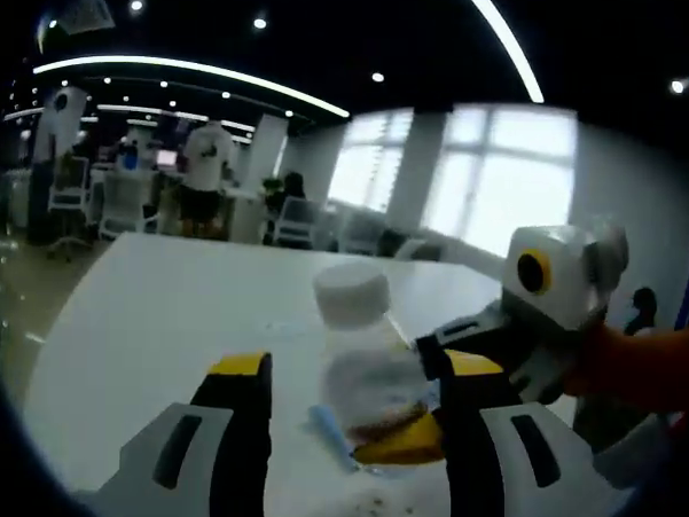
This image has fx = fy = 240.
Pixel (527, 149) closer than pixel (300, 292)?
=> No.
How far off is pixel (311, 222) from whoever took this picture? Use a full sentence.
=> The distance from the camera to pixel (311, 222) comes out to 292 cm.
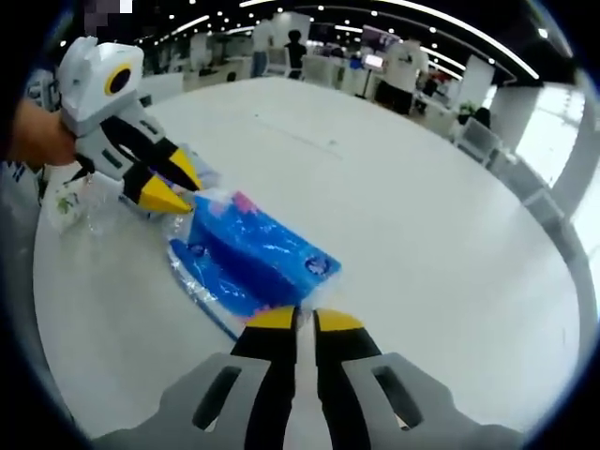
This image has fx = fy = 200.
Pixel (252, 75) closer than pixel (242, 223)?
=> No.
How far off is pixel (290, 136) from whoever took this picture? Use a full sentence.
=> The distance from the camera to pixel (290, 136) comes out to 35 cm.
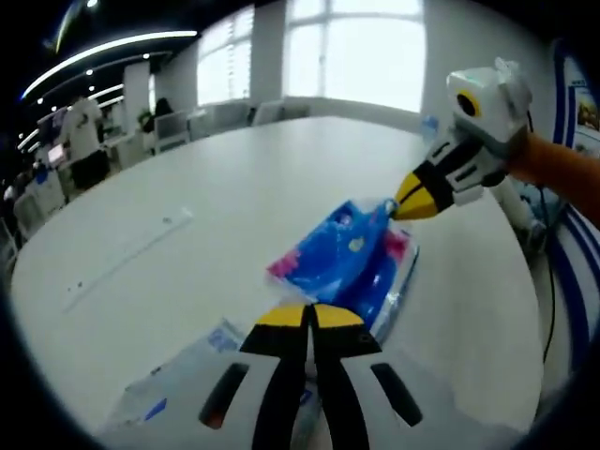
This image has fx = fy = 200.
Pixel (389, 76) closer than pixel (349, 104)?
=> Yes.
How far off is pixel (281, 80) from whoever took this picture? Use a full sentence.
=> The distance from the camera to pixel (281, 80) comes out to 218 cm.
